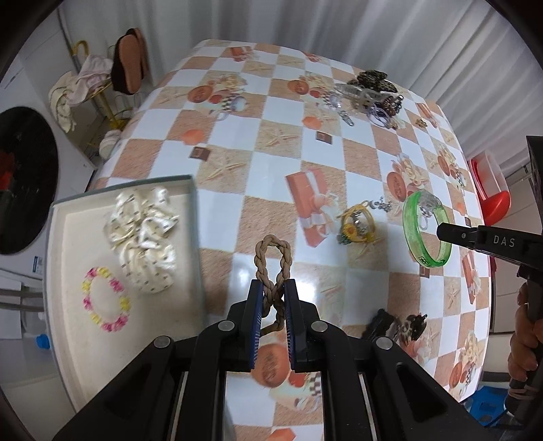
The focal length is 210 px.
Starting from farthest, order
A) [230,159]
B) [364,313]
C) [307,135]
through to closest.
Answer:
[307,135] → [230,159] → [364,313]

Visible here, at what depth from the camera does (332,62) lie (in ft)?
1.274

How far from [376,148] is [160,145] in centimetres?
33.1

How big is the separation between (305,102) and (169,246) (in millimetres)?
306

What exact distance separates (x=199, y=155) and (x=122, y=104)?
0.977 meters

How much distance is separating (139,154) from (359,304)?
337 millimetres

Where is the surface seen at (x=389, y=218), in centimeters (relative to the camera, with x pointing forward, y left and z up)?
(26.0, -16.1, 1.8)

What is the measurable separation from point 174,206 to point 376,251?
0.245 m

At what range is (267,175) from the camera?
0.814ft

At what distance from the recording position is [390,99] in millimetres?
321

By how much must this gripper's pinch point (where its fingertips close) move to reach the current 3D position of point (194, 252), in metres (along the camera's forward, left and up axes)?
(0.054, 0.073, 0.015)

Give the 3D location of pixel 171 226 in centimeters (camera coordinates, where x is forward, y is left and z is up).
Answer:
(17.5, 9.4, 0.5)

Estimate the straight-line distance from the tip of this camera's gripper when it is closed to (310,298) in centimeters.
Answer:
9.8

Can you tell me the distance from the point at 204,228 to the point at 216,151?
0.103 metres

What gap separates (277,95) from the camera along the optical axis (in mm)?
301

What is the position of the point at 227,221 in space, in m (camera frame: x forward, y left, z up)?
(0.223, 0.051, 0.011)

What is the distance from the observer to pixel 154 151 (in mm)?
232

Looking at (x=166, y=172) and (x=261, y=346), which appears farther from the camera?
(x=166, y=172)

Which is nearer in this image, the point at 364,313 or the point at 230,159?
the point at 364,313

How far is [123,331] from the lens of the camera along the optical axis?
0.160m

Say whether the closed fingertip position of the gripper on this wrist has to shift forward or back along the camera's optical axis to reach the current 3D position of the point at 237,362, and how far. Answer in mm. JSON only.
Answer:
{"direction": "back", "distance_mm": 69}

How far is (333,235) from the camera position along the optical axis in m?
0.239

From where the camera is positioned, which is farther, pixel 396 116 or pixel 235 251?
pixel 396 116

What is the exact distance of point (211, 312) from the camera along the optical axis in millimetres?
193

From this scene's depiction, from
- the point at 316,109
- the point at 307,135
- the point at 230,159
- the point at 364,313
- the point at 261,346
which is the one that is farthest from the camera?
the point at 316,109

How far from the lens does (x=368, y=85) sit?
327 millimetres

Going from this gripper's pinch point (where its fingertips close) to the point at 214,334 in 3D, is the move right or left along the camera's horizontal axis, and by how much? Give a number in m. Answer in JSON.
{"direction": "left", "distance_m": 0.022}
